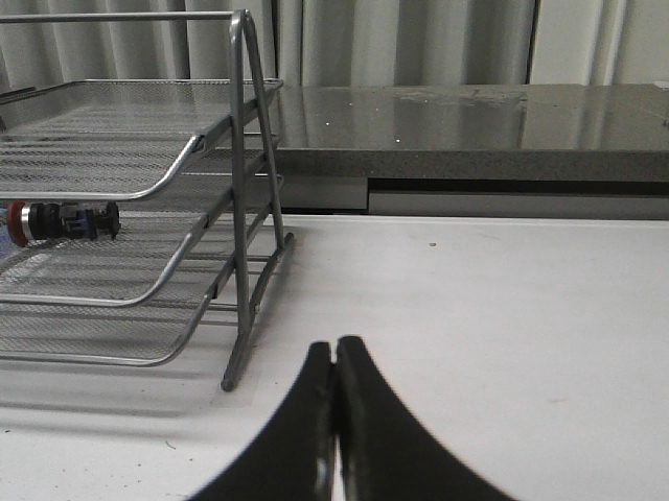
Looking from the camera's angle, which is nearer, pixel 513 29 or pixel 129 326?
pixel 129 326

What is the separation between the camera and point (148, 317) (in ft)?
1.559

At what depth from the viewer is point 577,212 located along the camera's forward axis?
68.0cm

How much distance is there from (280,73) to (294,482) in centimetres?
136.0

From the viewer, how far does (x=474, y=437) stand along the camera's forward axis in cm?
35.1

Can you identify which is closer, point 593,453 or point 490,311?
point 593,453

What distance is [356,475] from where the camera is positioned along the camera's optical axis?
68 mm

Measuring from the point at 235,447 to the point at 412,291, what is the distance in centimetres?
24.9

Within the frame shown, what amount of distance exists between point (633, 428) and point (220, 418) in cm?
28.8

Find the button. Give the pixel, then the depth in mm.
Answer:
[62,219], 396 mm

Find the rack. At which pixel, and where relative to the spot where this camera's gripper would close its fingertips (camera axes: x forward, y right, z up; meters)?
(243,209), offset (0.307, -0.075, 0.056)

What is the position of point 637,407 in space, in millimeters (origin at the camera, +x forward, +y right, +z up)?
(374, 220, -122)

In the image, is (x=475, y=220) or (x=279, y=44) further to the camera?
(x=279, y=44)

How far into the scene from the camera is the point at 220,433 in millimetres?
357

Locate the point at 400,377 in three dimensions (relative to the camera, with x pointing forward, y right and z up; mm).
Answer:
(407, 55, -110)

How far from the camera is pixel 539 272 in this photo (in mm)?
560

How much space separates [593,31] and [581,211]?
71.0 cm

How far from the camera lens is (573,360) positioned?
42.4 cm

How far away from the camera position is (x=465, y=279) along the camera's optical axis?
21.58 inches
